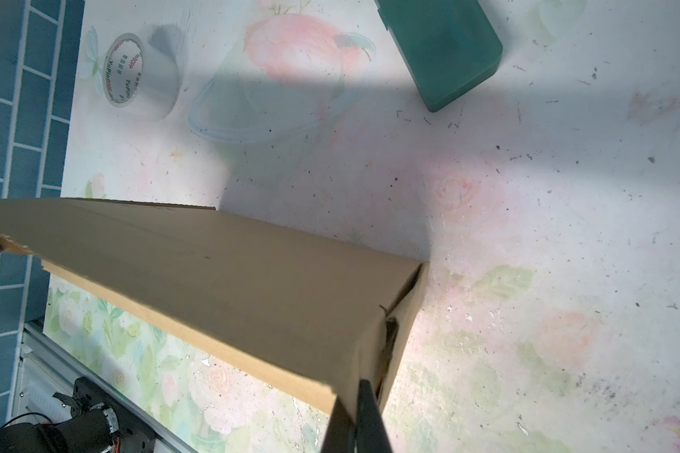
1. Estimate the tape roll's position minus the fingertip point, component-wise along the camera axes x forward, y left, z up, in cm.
24.7, 27.2, 25.6
